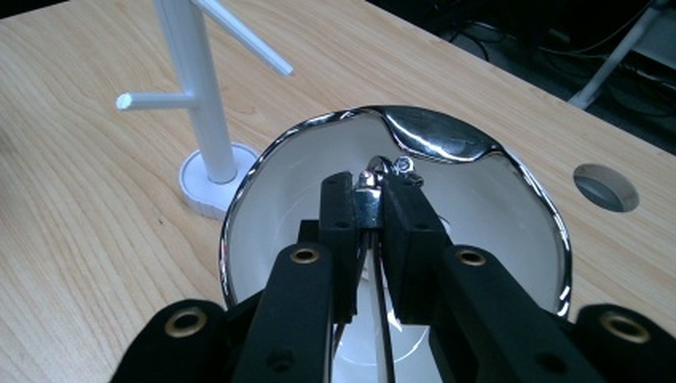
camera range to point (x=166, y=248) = 221 millimetres
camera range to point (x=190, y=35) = 158 millimetres
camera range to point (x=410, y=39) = 391 millimetres
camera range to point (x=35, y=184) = 243 millimetres
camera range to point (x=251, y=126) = 292 millimetres
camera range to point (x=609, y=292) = 223 millimetres
